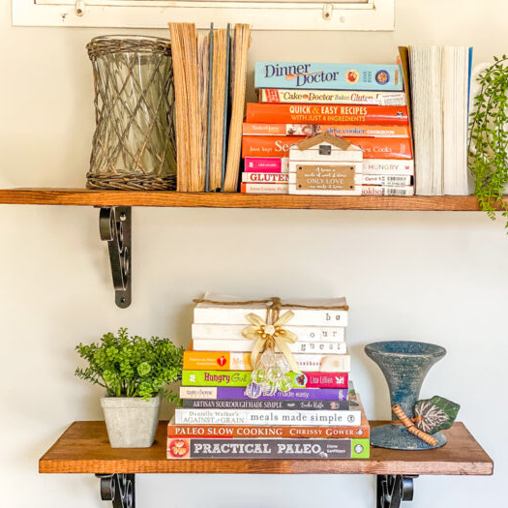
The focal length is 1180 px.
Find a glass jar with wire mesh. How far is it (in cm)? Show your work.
Location: (133, 113)
Edges: (131, 38), (134, 189)
Apparent size = √((134 − 131)² + (189 − 38)²) = 151 px
True size ≈ 20.6 cm
Depth = focal length × true size ÷ apparent size = 1180 × 20.6 ÷ 151 = 161.0 cm
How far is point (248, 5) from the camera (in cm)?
173.0
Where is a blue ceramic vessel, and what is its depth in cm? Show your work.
Location: (403, 387)
Edges: (401, 449), (405, 341)
Apparent size = √((405 − 401)² + (449 − 341)²) = 108 px
True size ≈ 15.2 cm
Depth = focal length × true size ÷ apparent size = 1180 × 15.2 ÷ 108 = 166.1 cm
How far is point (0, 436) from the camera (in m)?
1.77
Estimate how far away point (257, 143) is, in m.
1.60
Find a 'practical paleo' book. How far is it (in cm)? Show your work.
Location: (267, 447)
Edges: (166, 447), (370, 449)
Apparent size = √((370 − 166)² + (449 − 447)²) = 204 px
True size ≈ 27.7 cm
Depth = focal length × true size ÷ apparent size = 1180 × 27.7 ÷ 204 = 160.2 cm
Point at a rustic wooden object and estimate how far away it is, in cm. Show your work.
Location: (155, 461)
Edges: (43, 457), (492, 461)
Apparent size = √((492 − 43)² + (461 − 457)²) = 449 px
True size ≈ 61.1 cm
Depth = focal length × true size ÷ apparent size = 1180 × 61.1 ÷ 449 = 160.6 cm
